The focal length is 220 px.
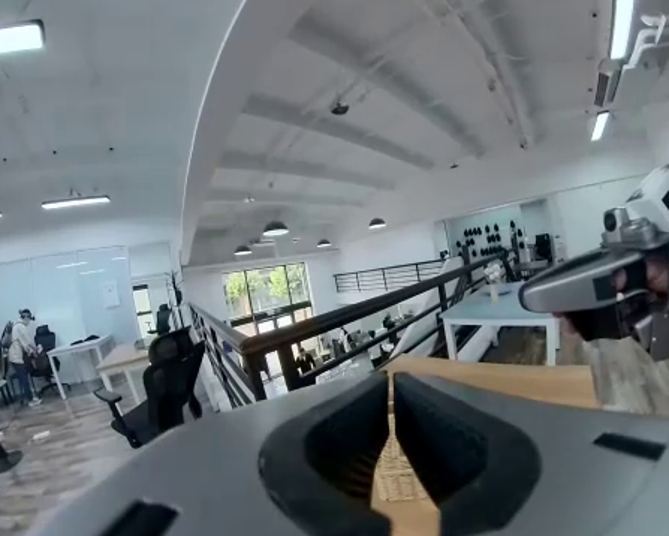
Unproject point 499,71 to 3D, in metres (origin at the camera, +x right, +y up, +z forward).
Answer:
(1.946, 2.559, 1.783)

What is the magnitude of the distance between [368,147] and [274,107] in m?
2.048

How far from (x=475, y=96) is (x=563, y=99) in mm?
1663

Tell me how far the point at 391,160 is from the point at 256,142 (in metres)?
3.209

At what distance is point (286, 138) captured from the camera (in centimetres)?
397.4

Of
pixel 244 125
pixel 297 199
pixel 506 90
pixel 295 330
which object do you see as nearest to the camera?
pixel 295 330

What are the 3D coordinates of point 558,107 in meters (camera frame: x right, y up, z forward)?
(3.827, 2.949, 2.200)

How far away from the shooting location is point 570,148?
2872mm

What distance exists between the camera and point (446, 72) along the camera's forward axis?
2.240 meters

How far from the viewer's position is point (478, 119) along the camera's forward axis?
3.263 m

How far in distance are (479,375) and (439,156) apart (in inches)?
238.04

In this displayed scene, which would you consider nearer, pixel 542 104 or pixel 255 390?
pixel 255 390

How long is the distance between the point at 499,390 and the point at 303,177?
5769 millimetres

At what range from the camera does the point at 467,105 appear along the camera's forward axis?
9.525 feet

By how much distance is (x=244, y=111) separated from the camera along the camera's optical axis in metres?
2.912

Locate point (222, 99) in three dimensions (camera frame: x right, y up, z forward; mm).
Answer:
(-631, 860, 1003)

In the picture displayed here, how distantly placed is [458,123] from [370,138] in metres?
1.836

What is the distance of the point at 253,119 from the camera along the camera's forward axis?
10.672 feet

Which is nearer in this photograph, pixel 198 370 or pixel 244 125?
pixel 198 370

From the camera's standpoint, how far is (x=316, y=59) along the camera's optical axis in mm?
2199

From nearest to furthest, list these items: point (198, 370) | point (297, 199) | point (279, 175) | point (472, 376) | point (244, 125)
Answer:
1. point (472, 376)
2. point (198, 370)
3. point (244, 125)
4. point (279, 175)
5. point (297, 199)

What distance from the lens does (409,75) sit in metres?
2.393

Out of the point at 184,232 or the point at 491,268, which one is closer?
the point at 491,268
